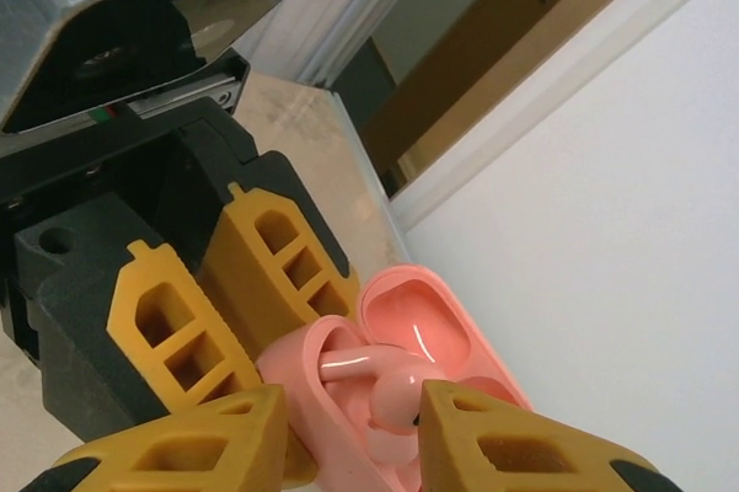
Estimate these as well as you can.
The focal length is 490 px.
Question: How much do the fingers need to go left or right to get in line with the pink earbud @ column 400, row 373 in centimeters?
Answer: right 0.9

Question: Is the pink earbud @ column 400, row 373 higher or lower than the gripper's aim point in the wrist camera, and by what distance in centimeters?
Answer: up 0.4

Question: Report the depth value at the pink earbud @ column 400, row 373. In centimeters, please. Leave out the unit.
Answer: 9.5

